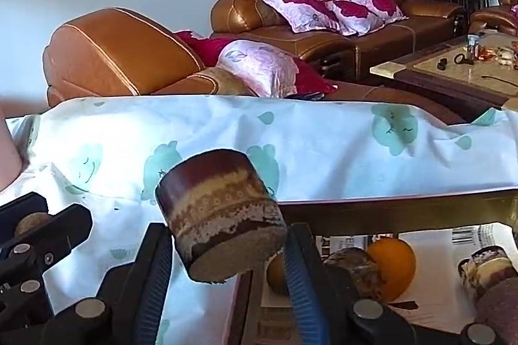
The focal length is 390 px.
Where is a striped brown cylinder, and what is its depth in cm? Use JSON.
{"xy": [225, 222], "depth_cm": 10.3}
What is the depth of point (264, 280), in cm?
24.0
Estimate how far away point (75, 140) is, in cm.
40.4
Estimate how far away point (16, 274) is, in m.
0.12
